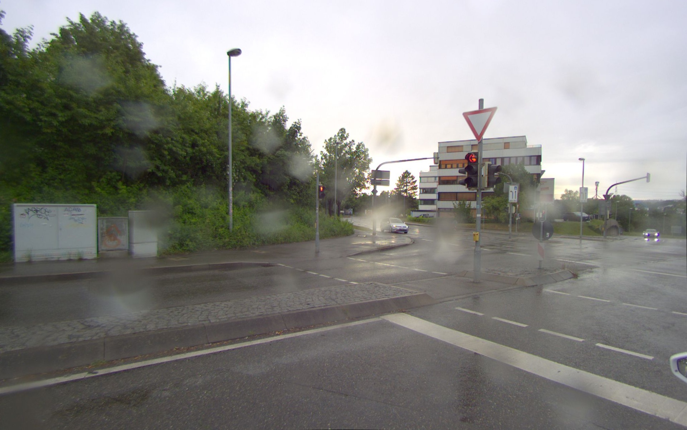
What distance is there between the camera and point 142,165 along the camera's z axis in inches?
557

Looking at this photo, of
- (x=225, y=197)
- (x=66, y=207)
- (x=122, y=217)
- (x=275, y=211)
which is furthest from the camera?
(x=275, y=211)

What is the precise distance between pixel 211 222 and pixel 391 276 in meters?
9.23

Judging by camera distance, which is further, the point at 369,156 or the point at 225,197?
the point at 369,156

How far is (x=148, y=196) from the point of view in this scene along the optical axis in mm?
13593

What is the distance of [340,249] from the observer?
15.1 metres

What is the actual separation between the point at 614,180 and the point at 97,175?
147 ft

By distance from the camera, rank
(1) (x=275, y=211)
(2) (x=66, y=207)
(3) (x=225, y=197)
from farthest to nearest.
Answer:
(1) (x=275, y=211) > (3) (x=225, y=197) > (2) (x=66, y=207)

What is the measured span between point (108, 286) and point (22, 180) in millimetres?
5078

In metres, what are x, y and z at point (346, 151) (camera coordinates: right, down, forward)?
(0.03, -8.87, 48.97)

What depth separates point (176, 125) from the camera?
16248 mm

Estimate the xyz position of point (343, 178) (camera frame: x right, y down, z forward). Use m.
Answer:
(-0.32, -4.87, 46.13)

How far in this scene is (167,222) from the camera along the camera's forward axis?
13.5 meters

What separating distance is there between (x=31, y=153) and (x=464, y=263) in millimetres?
15275

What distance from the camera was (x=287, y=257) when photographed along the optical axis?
41.3ft

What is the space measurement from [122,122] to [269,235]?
24.3 feet

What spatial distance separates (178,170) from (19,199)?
5.82 meters

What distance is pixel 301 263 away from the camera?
37.0ft

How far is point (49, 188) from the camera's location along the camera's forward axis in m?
12.0

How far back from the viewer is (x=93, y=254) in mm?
10486

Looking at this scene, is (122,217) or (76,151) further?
(76,151)

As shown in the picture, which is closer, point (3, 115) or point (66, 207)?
point (66, 207)

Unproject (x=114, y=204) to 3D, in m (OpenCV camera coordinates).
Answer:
(-8.67, -0.48, 13.20)
